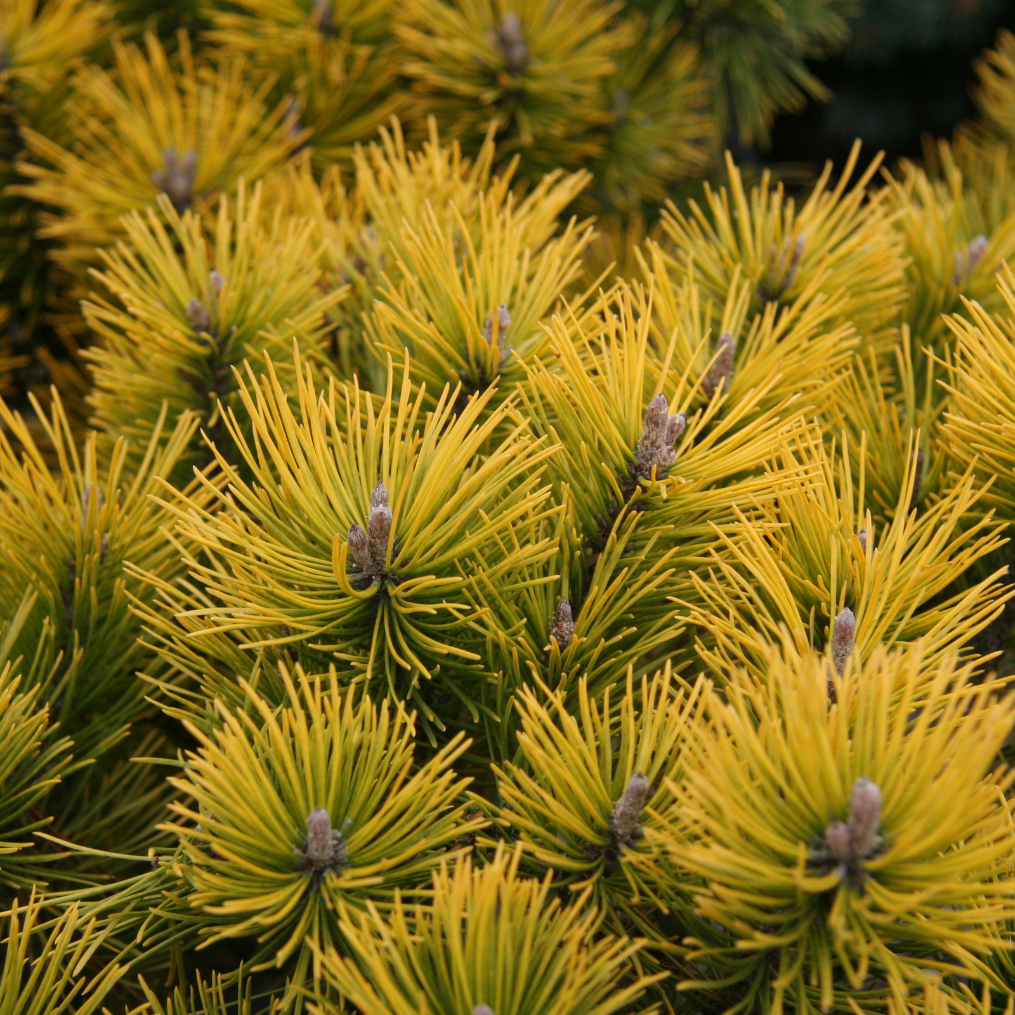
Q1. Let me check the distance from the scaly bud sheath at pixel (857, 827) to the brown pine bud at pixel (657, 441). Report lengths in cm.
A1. about 9.5 cm

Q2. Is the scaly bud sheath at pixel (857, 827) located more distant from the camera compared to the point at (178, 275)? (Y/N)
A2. N

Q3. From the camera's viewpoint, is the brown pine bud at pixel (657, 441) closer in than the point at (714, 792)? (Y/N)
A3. N

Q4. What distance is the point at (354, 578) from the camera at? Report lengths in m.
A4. about 0.320 m

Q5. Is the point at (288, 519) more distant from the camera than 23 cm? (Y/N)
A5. Y

